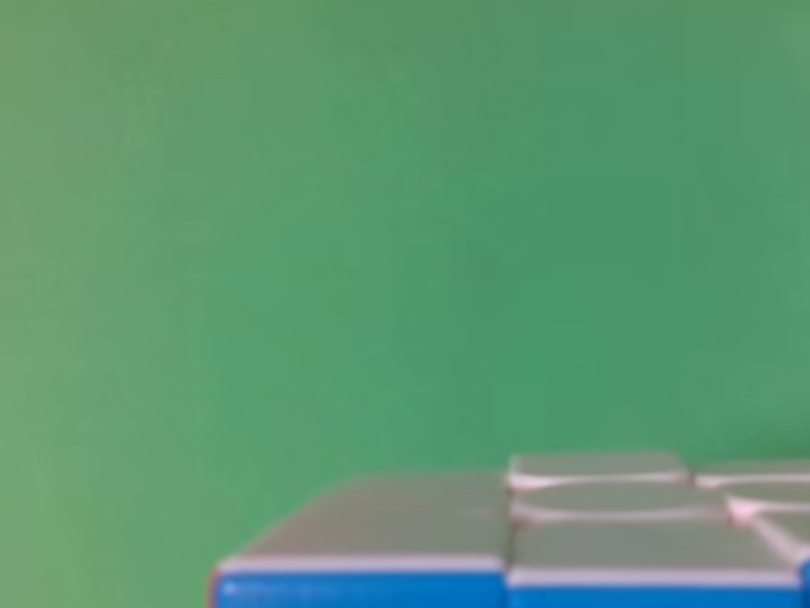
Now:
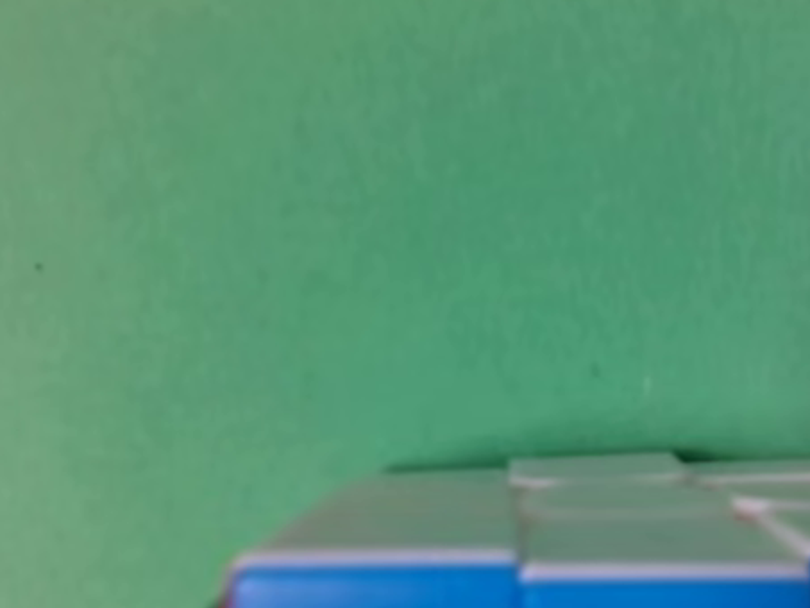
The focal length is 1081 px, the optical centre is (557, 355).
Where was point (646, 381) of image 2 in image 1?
[547, 204]
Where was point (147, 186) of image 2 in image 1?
[325, 138]
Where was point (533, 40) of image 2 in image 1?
[485, 62]
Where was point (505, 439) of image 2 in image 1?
[487, 235]
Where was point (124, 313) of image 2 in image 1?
[317, 193]
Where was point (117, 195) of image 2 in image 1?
[312, 143]
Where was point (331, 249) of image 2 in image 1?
[405, 158]
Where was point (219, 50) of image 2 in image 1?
[352, 79]
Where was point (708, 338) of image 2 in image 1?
[573, 182]
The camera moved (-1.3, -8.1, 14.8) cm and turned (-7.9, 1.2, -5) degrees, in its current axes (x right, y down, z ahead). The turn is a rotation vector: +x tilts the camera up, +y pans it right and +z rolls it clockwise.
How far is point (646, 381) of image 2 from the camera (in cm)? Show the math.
Match in image 1: (547, 204)
Lens distortion: small
Corrected for the turn = (547, 204) rotated by (7.9, -1.2, 5) degrees = (544, 47)
Shift in y = 47 - 381 = -334 px
Pixels from centre = 47 - 355 = -308 px
Depth = (focal length * move down - pixels from centre * move ahead) / shift = (1081 * (-8.1) - (-308) * 14.8) / (-334) = (-8756.1 - (-4558.4)) / (-334) = -4197.7 / (-334) = 12.6 cm
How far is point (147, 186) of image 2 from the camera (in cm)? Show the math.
Match in image 1: (325, 138)
Lens distortion: small
Corrected for the turn = (325, 138) rotated by (7.9, -1.2, 5) degrees = (319, -45)
Shift in y = -45 - 186 = -231 px
Pixels from centre = -45 - 355 = -400 px
Depth = (focal length * move down - pixels from centre * move ahead) / shift = (1081 * (-8.1) - (-400) * 14.8) / (-231) = (-8756.1 - (-5920)) / (-231) = -2836.1 / (-231) = 12.3 cm
